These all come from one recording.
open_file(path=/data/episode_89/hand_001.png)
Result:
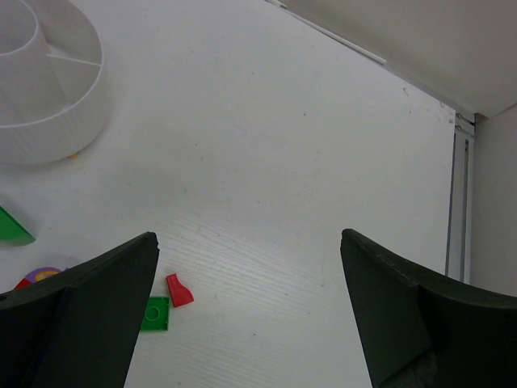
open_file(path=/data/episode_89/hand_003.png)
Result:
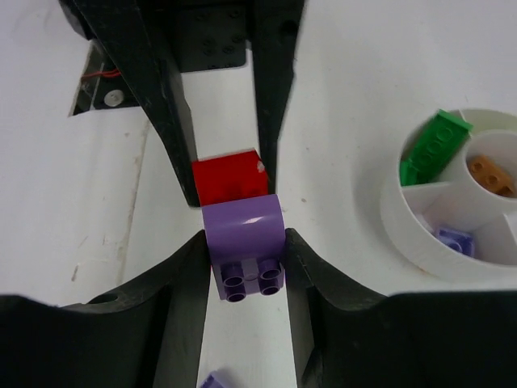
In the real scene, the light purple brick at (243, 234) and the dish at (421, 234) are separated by 18.9 centimetres, point to point.
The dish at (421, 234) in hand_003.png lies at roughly 25.7 centimetres from the camera.
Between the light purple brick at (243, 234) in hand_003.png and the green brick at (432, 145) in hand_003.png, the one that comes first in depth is the light purple brick.
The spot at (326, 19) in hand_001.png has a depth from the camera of 53.5 centimetres.
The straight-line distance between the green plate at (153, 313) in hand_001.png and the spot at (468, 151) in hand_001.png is 58.0 centimetres.
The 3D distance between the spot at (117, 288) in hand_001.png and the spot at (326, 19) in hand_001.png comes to 56.3 centimetres.
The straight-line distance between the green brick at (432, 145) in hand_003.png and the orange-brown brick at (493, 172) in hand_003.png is 5.5 centimetres.
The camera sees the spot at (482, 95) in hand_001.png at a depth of 56.4 centimetres.
